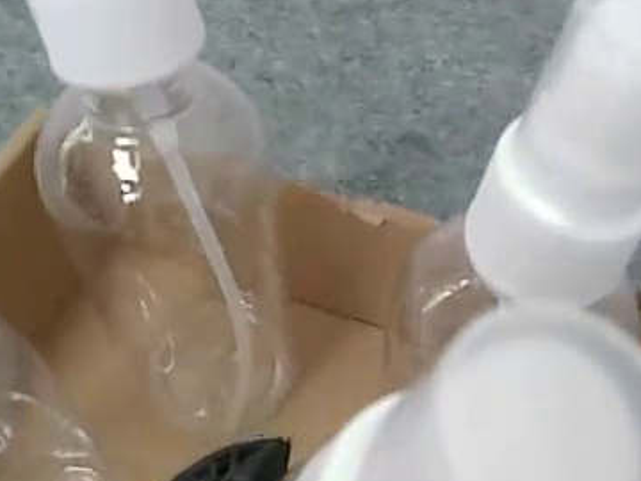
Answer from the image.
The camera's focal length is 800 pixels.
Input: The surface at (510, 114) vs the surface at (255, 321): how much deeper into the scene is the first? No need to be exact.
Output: 10 centimeters
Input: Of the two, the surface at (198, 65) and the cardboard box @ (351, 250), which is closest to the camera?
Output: the surface at (198, 65)
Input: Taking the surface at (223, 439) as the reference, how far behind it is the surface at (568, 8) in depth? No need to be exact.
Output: 11 centimeters
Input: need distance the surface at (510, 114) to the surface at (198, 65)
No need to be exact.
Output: 17 centimeters
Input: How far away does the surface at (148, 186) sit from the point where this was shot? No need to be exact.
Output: 15 centimeters
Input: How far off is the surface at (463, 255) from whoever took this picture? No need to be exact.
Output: 14 centimeters
